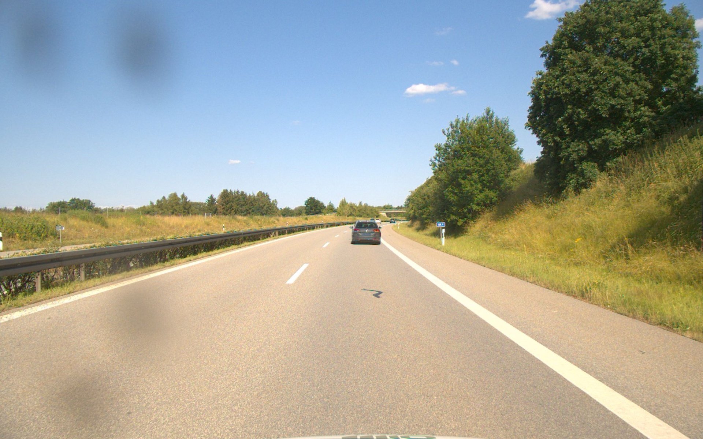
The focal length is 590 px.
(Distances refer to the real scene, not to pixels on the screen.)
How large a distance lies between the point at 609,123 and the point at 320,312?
22744mm

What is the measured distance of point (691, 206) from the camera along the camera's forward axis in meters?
18.4

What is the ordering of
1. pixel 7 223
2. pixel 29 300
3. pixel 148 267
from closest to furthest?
pixel 29 300, pixel 148 267, pixel 7 223

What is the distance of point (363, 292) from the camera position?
40.1 feet

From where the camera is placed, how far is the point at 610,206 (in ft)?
79.8

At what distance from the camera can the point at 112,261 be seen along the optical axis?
1669cm

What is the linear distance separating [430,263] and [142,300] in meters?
11.7

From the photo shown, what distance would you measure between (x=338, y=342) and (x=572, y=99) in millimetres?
26255

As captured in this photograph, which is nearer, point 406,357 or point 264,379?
point 264,379

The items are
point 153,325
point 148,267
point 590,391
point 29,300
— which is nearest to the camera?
point 590,391

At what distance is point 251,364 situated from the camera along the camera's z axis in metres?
6.16

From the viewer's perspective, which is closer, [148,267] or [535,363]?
[535,363]

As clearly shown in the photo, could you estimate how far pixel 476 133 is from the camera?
45910mm

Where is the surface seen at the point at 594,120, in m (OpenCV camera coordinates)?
(11.98, -4.62, 29.90)

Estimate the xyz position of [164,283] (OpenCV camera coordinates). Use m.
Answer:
(-4.37, 1.46, 13.41)

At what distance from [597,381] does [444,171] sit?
42.9m

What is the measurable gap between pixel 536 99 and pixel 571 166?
390 cm

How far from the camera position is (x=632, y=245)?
56.0 feet

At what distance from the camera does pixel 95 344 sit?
7.02 m

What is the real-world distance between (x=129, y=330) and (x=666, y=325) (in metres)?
7.65

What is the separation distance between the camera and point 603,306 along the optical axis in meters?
10.5

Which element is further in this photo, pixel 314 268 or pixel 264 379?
pixel 314 268

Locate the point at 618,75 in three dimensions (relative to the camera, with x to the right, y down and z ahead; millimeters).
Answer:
(12367, -6302, 27920)
